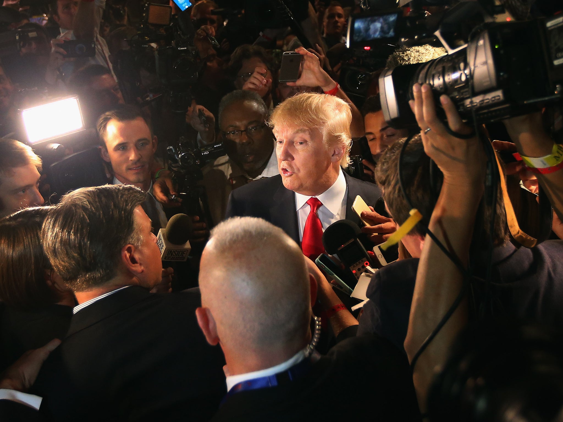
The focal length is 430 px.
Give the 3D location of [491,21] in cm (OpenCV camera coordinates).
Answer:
(69, -62, 141)

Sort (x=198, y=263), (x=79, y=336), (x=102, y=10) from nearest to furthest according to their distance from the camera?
(x=79, y=336)
(x=198, y=263)
(x=102, y=10)

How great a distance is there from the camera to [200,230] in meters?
3.06

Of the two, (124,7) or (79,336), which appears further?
(124,7)

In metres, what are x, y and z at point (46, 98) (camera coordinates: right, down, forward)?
(-1.64, -0.79, 3.01)

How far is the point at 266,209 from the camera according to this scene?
256cm

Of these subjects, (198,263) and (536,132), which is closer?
(536,132)

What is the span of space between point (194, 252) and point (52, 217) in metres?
1.38

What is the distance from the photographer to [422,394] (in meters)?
1.12

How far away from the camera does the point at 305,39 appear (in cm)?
376

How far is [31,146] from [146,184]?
78 centimetres

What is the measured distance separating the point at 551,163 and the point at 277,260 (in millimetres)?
825

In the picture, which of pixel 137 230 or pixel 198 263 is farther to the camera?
pixel 198 263

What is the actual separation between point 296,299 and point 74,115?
8.61ft

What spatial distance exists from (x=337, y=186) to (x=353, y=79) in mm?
1337

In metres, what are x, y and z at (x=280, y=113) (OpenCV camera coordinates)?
(-0.01, -0.56, 2.44)

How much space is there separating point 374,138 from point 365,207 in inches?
32.2

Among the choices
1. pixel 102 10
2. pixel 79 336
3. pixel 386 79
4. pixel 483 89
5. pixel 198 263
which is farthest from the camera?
pixel 102 10

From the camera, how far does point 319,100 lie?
242 centimetres

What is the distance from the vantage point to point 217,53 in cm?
450

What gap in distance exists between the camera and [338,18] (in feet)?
14.8

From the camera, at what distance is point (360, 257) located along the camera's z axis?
1.92m

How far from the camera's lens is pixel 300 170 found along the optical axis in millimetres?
2393
